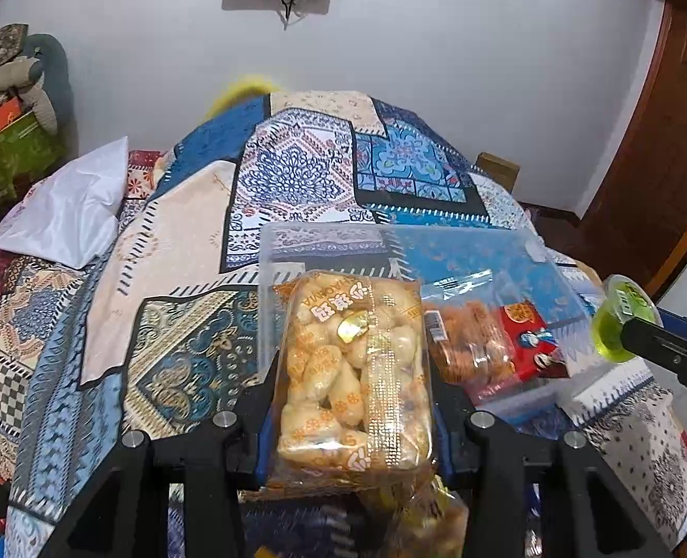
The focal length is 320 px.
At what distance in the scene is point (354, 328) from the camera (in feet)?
0.32

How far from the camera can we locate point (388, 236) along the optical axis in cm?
34.2

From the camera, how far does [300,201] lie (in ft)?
1.27

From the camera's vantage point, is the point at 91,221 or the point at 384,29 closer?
the point at 91,221

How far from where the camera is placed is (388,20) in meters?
0.95

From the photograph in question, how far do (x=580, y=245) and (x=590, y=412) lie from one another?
1997mm

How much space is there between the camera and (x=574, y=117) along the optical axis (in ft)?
4.20

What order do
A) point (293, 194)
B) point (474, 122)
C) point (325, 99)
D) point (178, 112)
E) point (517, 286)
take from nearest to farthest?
point (517, 286) → point (293, 194) → point (325, 99) → point (178, 112) → point (474, 122)

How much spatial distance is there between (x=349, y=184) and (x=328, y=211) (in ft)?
0.36

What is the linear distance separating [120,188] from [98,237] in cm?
13.6

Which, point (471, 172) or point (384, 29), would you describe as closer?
point (471, 172)

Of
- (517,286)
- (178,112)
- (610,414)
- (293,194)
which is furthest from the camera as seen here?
(178,112)

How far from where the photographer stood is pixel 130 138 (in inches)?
43.68

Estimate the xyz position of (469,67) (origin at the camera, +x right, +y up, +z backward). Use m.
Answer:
(0.548, 0.936, -1.110)

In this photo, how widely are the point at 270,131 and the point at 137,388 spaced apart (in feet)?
1.24

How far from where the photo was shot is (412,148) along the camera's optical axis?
0.52m

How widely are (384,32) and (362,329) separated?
1341 millimetres

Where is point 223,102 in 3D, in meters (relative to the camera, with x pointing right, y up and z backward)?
(-0.506, 0.725, -1.118)

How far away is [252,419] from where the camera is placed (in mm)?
77

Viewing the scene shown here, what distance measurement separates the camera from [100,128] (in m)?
1.02

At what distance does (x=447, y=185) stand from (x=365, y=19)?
3.162ft

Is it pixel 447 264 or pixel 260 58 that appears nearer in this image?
pixel 447 264

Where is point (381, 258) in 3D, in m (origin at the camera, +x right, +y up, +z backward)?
(0.037, 0.020, -0.318)
